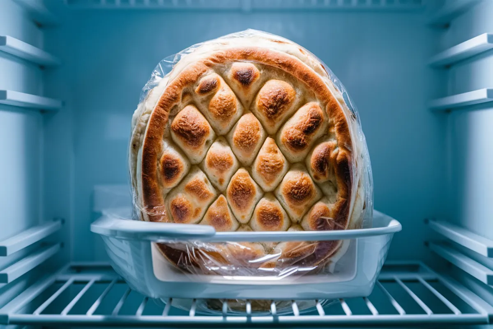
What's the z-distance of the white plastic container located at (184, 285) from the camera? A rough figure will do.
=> It's roughly 647 millimetres from the lens.
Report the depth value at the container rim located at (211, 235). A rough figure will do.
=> 594 millimetres.
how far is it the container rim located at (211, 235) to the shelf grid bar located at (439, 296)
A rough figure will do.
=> Just about 287 millimetres.
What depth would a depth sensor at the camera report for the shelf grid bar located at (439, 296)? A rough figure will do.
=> I'd say 713 millimetres.
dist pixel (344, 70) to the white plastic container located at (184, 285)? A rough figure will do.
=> 380 millimetres or so.
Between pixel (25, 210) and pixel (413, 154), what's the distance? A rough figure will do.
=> 514 millimetres
